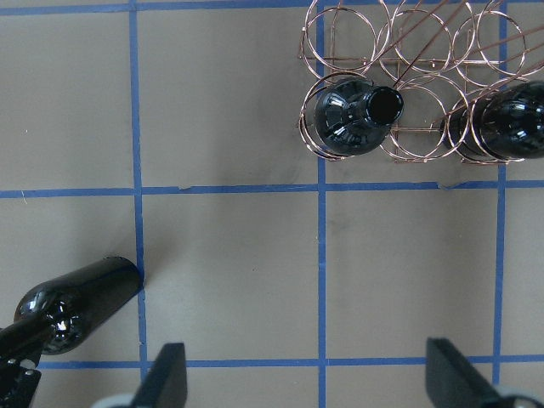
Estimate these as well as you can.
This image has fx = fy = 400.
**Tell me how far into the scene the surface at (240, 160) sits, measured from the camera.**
Roughly 52.4 cm from the viewpoint.

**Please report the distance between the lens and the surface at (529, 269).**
Looks like 53.0 cm.

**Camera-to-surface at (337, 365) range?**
Somewhere near 54.1 cm.

